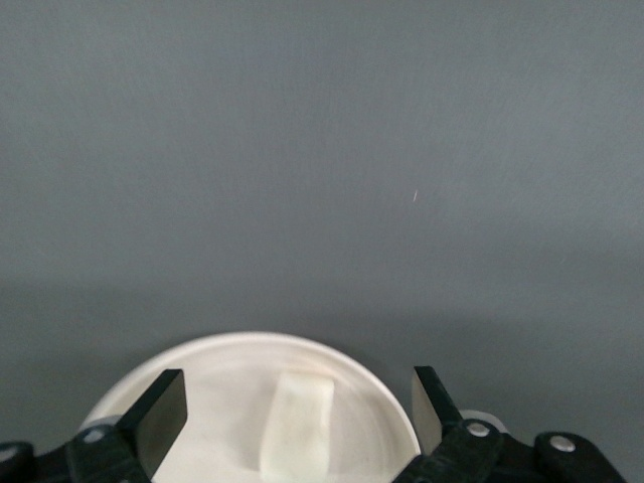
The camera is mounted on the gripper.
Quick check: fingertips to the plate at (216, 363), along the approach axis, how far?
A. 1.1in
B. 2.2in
B.
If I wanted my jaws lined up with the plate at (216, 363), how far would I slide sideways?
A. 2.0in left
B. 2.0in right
A.
